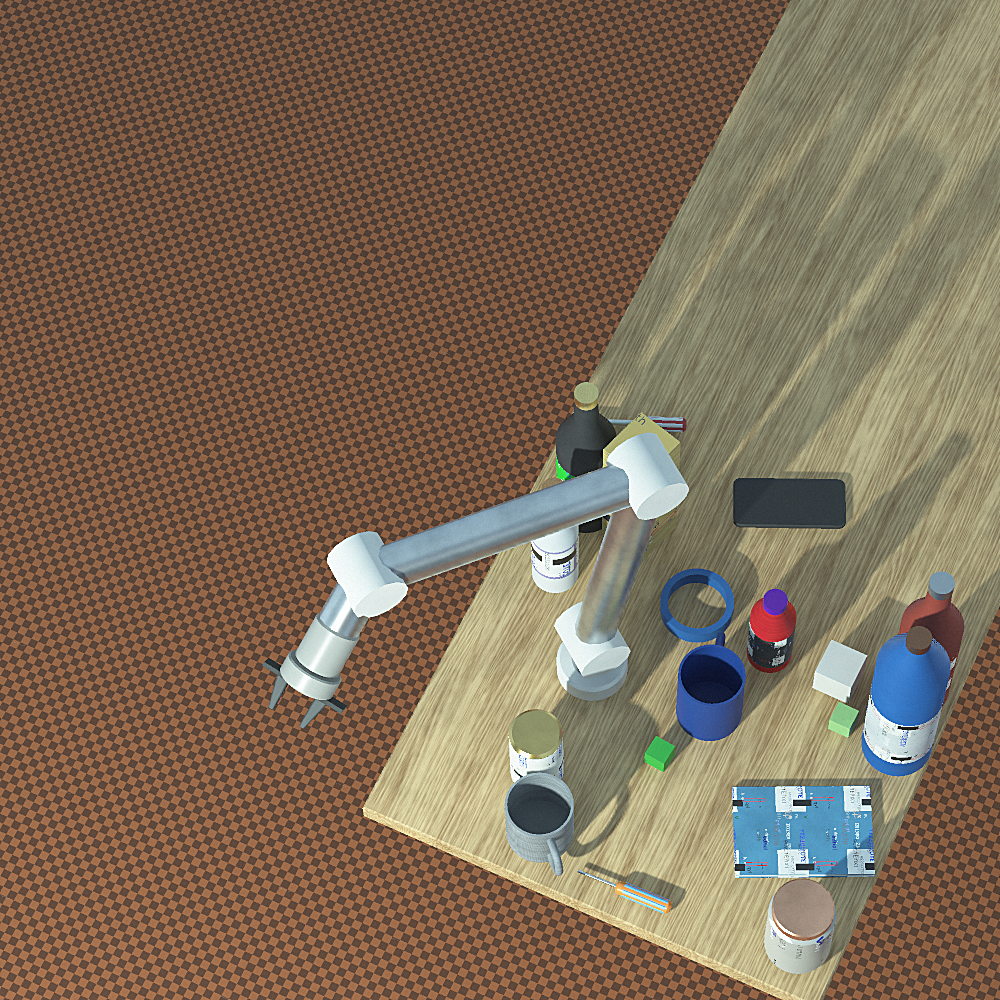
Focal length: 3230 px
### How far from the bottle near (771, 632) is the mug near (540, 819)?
Approx. 0.37m

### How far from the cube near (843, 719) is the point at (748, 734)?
Approx. 0.12m

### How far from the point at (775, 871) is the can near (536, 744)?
Approx. 0.33m

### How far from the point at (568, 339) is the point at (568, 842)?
Approx. 1.57m

